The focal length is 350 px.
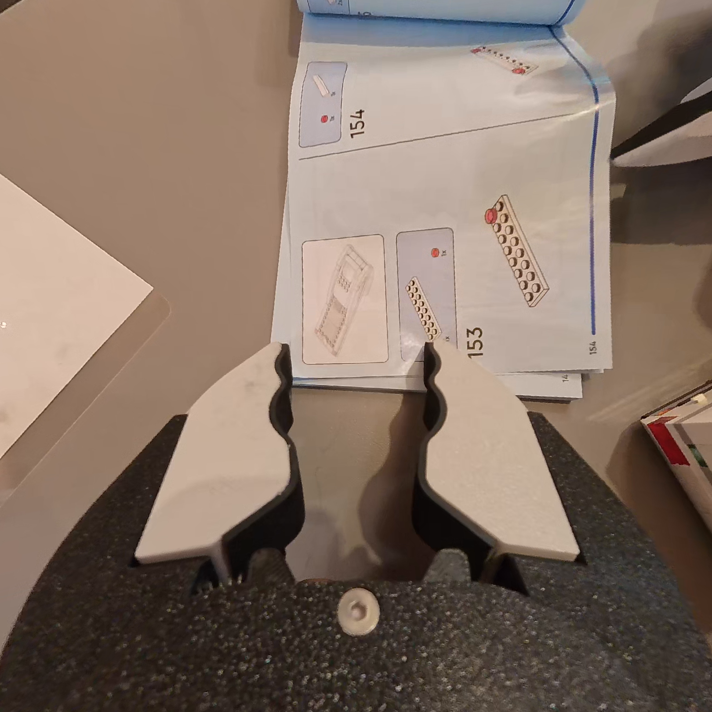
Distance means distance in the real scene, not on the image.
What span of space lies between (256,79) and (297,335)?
0.134m

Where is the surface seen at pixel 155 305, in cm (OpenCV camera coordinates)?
(-8.7, -2.2, 15.7)

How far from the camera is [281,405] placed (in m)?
0.098

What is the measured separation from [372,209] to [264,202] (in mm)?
50

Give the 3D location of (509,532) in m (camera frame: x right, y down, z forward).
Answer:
(0.028, 0.032, 0.062)

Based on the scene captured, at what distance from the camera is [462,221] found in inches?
6.15

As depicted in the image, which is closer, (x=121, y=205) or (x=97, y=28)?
(x=121, y=205)

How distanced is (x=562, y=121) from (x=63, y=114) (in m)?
0.229

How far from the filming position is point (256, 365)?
11.0 centimetres

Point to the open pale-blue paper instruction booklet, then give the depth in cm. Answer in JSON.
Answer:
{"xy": [441, 205], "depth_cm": 15.9}

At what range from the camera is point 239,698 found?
0.040 meters

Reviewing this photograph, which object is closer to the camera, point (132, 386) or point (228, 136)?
point (132, 386)

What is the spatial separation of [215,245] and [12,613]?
163 mm

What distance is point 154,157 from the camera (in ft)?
0.568

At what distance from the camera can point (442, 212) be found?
0.159 m

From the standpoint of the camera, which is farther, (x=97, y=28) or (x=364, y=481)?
(x=97, y=28)

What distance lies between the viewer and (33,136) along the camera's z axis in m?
0.176

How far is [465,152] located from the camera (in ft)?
0.527
